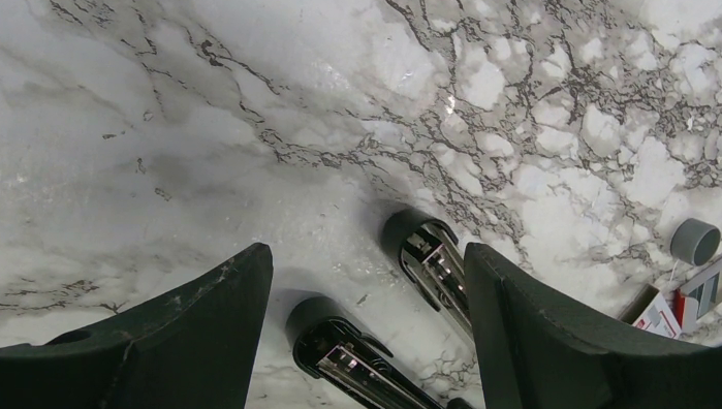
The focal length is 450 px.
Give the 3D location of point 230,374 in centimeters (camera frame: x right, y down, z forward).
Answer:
(-3.1, 4.1, 11.0)

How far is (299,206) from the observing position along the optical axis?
189 mm

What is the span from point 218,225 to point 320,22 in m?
0.087

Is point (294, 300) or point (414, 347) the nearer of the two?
point (294, 300)

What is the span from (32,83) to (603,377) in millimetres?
167

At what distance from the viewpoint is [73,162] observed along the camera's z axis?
0.153 m

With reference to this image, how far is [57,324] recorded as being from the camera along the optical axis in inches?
6.66

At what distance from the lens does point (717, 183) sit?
1.021 ft

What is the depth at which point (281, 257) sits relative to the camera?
195 mm

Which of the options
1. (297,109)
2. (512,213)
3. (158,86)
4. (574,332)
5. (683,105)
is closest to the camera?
(574,332)

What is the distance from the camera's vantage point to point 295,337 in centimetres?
18.4

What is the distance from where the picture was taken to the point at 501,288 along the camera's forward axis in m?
0.102

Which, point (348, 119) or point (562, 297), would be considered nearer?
point (562, 297)

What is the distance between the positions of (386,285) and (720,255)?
1.030ft

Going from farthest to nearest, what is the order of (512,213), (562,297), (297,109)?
(512,213) → (297,109) → (562,297)

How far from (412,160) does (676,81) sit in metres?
0.184

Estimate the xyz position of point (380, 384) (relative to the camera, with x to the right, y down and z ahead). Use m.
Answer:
(0.009, 0.080, 0.200)

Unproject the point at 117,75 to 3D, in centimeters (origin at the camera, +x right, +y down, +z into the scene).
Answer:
(-7.9, -4.2, 14.9)

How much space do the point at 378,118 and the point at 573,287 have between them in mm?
186

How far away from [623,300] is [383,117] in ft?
0.801

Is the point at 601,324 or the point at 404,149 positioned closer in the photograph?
the point at 601,324

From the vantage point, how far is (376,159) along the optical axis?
0.641 ft

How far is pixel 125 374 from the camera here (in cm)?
6.6
